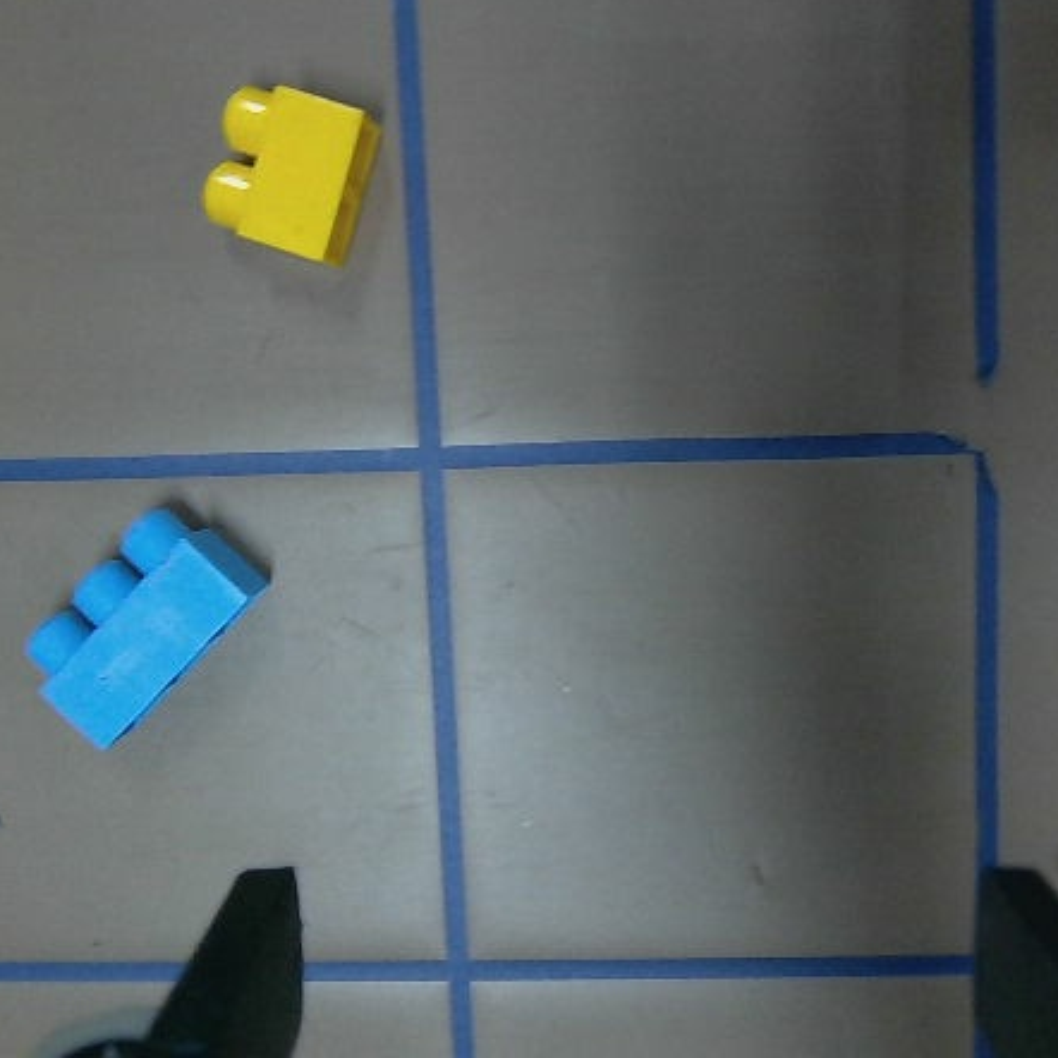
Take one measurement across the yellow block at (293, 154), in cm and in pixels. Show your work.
True size ≈ 6.1 cm
Edge pixels: (268, 244), (311, 95)
Size in the image = √((311 − 268)² + (244 − 95)²) = 155 px
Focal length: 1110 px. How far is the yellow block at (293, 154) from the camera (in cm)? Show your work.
Depth = focal length × true size / size in the image = 1110 × 6.1 / 155 = 43.7 cm
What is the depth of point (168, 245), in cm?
47.8
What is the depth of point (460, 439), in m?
0.483
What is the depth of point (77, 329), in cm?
48.3
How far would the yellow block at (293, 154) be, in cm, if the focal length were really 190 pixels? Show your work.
Depth = focal length × true size / size in the image = 190 × 6.1 / 155 = 7.5 cm
